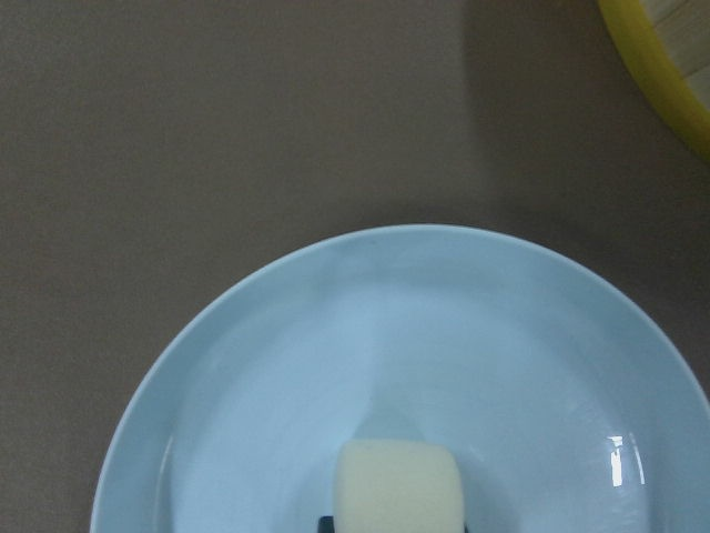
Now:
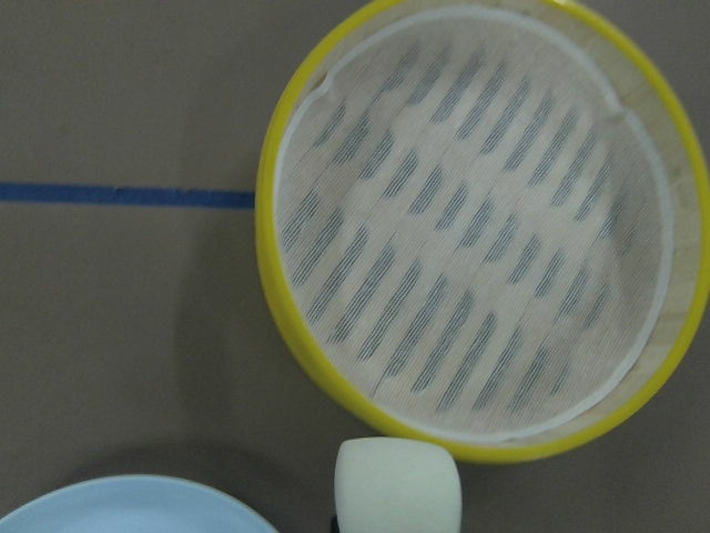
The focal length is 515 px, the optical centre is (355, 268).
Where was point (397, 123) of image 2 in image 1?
out of view
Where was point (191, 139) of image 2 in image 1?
out of view
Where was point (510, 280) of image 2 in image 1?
out of view
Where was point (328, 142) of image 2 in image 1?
out of view
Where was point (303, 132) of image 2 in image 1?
out of view
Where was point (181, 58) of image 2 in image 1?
out of view
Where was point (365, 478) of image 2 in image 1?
moved
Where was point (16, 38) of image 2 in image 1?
out of view
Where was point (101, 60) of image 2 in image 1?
out of view
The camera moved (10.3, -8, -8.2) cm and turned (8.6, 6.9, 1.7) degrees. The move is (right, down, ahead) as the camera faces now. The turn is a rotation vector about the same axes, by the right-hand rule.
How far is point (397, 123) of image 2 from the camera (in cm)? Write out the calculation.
In image 1: out of view, so can't triangulate
Depth ≈ 26.9 cm
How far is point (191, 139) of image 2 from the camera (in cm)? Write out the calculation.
In image 1: out of view, so can't triangulate
Depth ≈ 27.8 cm
